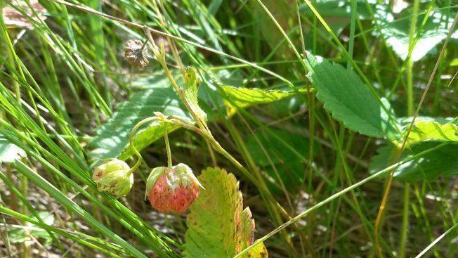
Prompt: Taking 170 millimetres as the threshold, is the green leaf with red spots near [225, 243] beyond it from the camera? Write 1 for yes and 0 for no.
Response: 1

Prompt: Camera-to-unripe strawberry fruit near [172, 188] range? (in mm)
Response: 201 millimetres

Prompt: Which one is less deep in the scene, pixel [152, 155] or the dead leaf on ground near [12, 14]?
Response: the dead leaf on ground near [12, 14]

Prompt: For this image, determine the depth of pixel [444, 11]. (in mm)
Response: 242 millimetres

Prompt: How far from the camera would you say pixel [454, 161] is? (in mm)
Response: 223 millimetres

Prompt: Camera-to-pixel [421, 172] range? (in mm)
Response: 225 millimetres

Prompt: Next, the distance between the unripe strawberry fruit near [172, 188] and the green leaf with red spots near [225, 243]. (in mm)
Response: 24 millimetres

